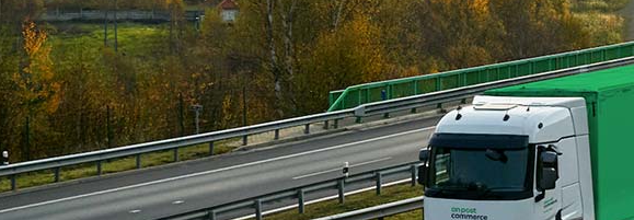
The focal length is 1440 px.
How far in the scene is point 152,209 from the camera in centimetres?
3082

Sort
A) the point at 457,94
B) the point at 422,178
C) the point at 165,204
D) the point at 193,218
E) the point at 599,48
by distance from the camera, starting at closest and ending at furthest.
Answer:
1. the point at 422,178
2. the point at 193,218
3. the point at 165,204
4. the point at 457,94
5. the point at 599,48

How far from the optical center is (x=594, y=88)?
75.0 feet

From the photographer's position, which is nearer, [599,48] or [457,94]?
[457,94]

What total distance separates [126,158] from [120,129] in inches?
351

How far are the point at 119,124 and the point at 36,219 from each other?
16.9 meters

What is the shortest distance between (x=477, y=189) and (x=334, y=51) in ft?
109

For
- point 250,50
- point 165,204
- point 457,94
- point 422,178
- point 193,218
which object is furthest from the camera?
point 250,50

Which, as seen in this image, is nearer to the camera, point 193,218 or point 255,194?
point 193,218

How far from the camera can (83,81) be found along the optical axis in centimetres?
5755

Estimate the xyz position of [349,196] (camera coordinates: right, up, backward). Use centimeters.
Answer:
(72, -189, -3142)

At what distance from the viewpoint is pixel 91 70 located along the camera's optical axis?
198 ft

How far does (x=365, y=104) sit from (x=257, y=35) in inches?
962

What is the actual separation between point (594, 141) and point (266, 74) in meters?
43.8

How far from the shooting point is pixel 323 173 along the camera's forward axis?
115 feet

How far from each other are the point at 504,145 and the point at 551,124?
91cm

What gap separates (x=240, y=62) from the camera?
6994cm

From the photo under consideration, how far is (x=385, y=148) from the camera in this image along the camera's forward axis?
3911cm

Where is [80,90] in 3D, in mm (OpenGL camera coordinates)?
(-8981, 745, -54967)

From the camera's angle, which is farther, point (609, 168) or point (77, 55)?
point (77, 55)

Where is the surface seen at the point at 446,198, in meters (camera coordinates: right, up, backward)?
(1.93, -1.32, -21.43)

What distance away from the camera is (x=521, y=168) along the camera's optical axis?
2126 cm

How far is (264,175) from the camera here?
35.0 meters
